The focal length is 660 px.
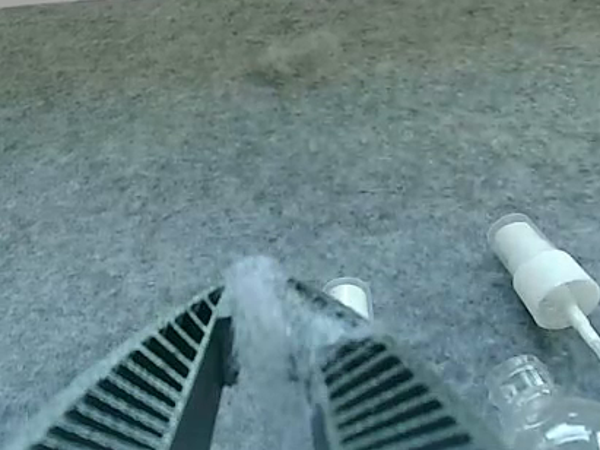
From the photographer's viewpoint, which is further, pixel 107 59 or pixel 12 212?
pixel 107 59

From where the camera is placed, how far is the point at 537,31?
1.186 feet

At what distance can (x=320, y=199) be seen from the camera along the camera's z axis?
0.282 meters

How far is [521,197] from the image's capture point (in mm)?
276

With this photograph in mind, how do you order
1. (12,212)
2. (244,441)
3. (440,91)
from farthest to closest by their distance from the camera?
(440,91) > (12,212) > (244,441)

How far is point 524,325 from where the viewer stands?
0.234 meters

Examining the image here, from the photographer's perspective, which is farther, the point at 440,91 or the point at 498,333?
the point at 440,91

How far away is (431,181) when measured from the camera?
0.939ft

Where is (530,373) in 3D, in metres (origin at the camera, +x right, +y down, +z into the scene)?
(0.074, 0.047, 0.221)

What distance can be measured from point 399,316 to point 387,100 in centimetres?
13.0

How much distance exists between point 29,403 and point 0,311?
4.6 cm

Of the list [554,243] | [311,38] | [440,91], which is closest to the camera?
[554,243]

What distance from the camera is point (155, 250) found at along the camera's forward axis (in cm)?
26.8

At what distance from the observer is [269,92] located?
0.340 m

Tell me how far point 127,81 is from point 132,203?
9.9cm

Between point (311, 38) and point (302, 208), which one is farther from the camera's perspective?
point (311, 38)

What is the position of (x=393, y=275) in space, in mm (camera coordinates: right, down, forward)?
(35, 19, 252)

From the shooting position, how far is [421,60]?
351 millimetres

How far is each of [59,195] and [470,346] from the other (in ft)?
0.616

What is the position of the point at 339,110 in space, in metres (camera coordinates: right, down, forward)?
(0.019, -0.057, 0.325)

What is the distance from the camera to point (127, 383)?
0.101m

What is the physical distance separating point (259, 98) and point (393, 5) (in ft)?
0.376

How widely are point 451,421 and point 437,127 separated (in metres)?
0.234
